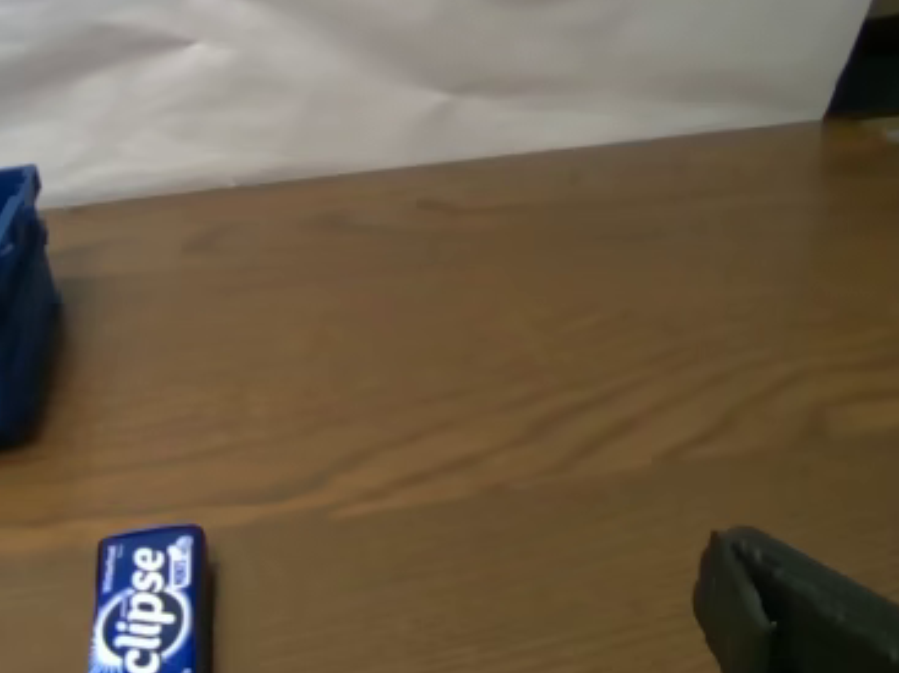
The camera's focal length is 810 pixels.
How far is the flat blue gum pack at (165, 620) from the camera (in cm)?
26.2
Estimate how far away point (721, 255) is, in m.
0.487
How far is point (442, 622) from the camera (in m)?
0.280
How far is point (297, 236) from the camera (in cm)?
54.6
